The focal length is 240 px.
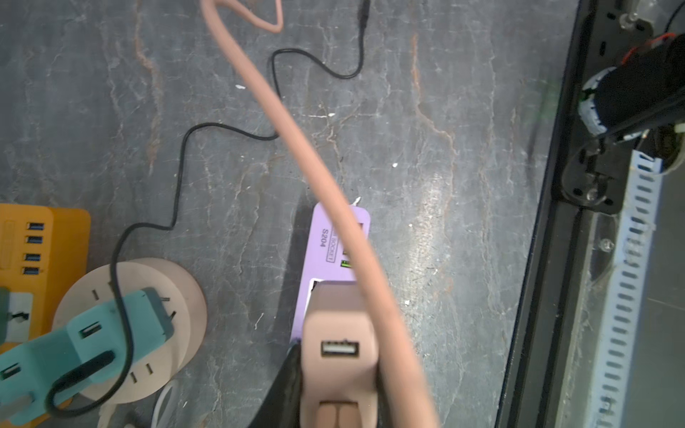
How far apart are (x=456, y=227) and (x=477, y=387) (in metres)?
0.148

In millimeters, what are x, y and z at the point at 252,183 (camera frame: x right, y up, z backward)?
(-82, 30, -225)

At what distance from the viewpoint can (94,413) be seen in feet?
0.674

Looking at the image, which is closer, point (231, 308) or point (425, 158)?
point (231, 308)

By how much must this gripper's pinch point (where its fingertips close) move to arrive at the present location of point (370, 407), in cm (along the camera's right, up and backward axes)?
(0.9, 0.5, 3.2)

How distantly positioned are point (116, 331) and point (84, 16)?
0.266 metres

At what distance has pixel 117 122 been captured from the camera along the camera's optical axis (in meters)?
0.217

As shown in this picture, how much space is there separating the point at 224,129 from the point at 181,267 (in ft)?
0.409

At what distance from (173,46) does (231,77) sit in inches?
2.28

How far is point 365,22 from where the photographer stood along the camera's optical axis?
9.46 inches

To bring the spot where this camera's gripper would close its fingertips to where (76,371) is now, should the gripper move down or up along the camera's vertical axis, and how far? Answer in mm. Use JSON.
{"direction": "down", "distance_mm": 25}

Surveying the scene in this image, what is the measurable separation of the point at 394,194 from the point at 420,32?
159 millimetres

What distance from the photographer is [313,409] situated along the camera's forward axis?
0.062 meters

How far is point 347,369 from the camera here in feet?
0.231

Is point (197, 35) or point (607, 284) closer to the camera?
point (197, 35)

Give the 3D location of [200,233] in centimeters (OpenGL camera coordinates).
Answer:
(-12.8, -1.3, -21.9)

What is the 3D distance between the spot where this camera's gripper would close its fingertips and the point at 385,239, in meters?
0.150

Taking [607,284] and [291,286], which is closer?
[291,286]

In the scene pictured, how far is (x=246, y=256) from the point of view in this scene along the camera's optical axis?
221 mm

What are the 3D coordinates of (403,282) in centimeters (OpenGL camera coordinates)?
(6.2, -5.9, -23.3)

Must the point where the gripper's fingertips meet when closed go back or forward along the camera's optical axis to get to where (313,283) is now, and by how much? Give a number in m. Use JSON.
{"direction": "forward", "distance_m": 0.101}

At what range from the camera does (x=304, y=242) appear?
226mm

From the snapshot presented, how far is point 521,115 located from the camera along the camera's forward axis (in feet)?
0.822

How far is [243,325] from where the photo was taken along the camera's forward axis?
0.717 feet

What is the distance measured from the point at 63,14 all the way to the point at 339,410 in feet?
1.202
